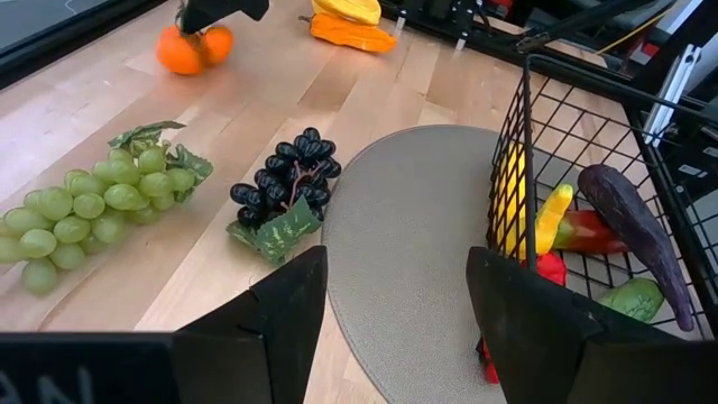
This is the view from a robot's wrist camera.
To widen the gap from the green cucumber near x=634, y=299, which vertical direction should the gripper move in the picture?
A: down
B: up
B

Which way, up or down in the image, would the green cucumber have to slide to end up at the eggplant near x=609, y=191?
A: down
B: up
B

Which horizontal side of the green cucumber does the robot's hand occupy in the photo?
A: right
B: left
B

